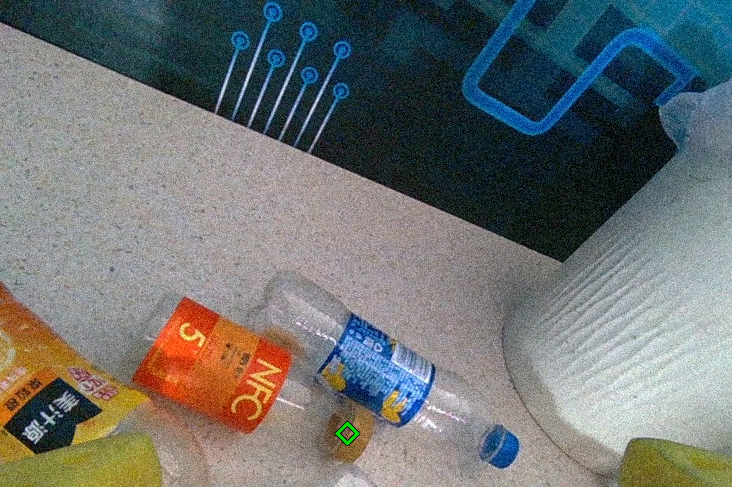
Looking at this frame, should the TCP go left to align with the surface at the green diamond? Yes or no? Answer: yes
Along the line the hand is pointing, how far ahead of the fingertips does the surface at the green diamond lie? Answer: 162 mm
